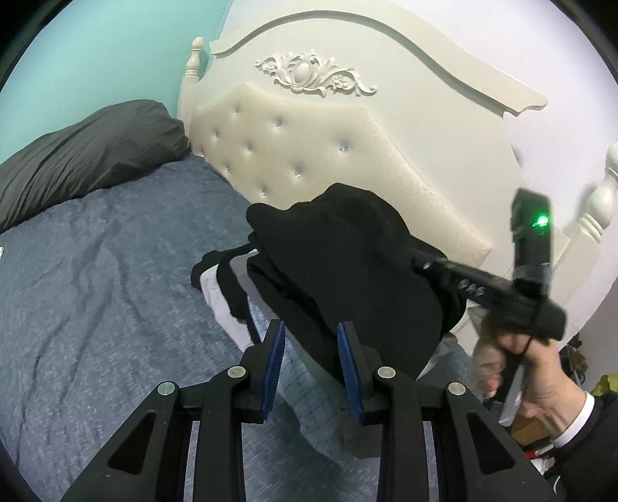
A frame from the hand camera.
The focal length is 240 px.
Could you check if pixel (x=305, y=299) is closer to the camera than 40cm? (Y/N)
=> Y.
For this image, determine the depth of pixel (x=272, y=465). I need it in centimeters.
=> 21.6
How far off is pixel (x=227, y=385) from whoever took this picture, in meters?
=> 0.067
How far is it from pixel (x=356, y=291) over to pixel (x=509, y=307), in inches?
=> 4.8
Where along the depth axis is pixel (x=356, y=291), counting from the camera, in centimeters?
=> 17.5
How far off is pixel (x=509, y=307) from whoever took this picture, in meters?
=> 0.128
